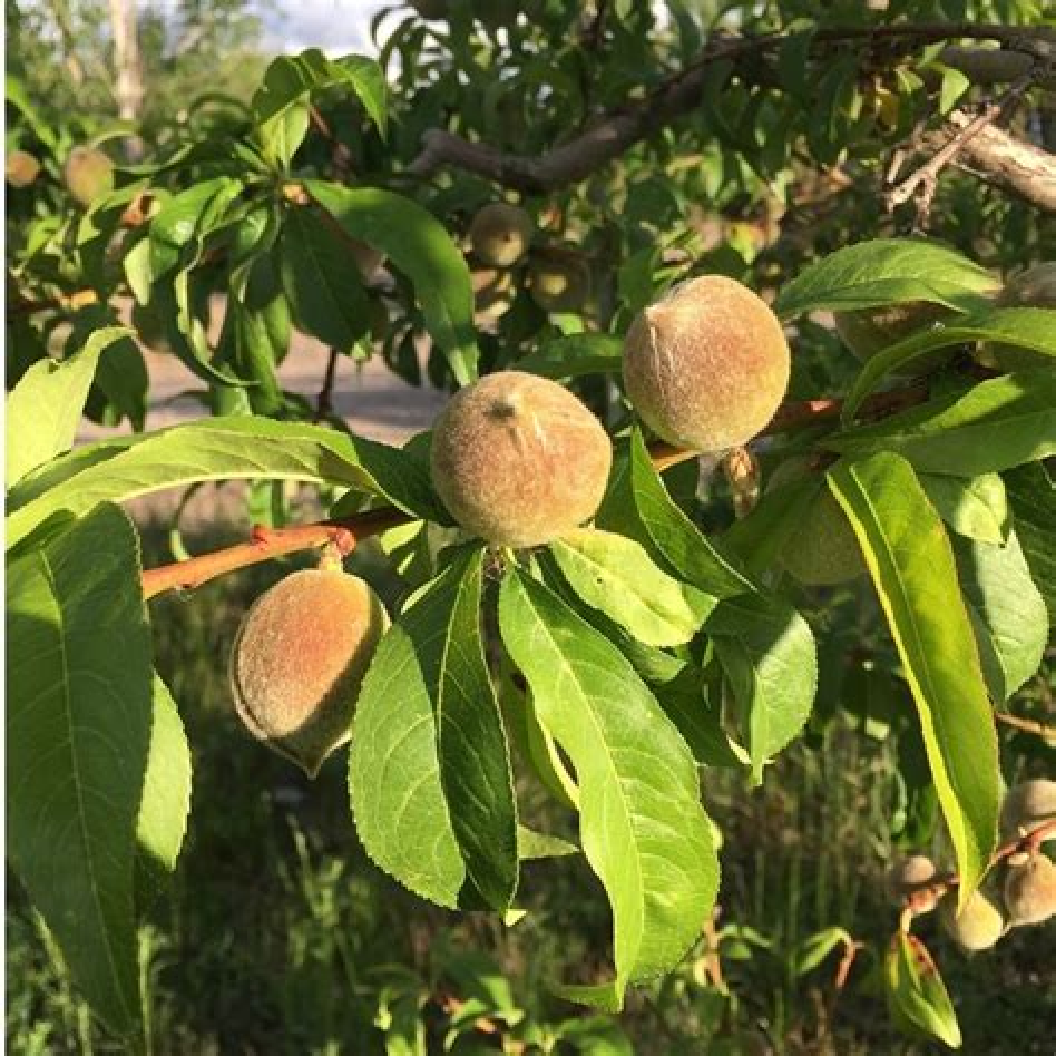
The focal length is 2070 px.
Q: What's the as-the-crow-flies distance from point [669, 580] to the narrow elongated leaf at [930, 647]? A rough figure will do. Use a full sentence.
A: The narrow elongated leaf at [930, 647] lies at a distance from point [669, 580] of about 0.06 m.
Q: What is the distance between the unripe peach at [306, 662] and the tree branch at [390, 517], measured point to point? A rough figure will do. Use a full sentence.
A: Between the unripe peach at [306, 662] and the tree branch at [390, 517], the distance is 0.04 m.
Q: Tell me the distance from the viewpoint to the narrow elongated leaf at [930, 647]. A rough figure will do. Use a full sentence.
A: The narrow elongated leaf at [930, 647] sits 0.42 m from the camera.
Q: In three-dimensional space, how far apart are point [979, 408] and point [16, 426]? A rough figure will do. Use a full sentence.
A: Taking depth into account, point [979, 408] and point [16, 426] are 0.21 m apart.
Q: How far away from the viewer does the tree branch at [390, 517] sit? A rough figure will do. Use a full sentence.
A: Seen from the camera, the tree branch at [390, 517] lies at a depth of 0.47 m.
